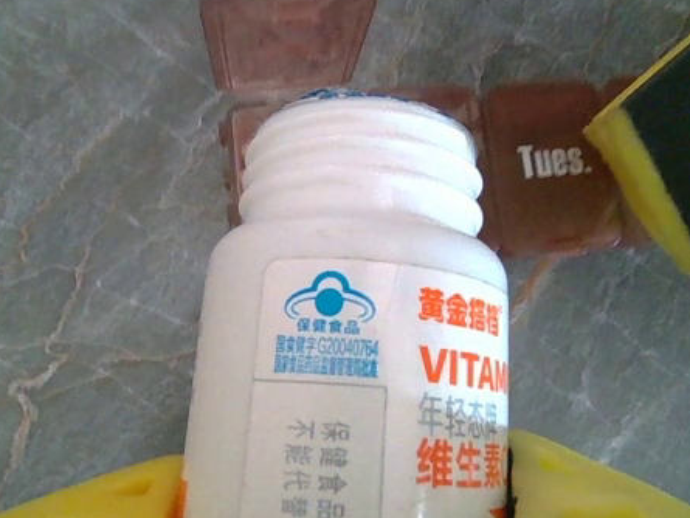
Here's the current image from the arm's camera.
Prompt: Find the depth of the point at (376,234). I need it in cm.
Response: Approximately 7.0 cm

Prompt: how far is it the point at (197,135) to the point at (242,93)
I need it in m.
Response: Approximately 0.015 m

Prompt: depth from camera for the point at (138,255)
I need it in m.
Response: Approximately 0.143 m

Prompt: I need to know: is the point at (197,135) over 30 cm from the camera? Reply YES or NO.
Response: NO

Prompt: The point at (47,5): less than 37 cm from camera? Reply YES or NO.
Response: YES

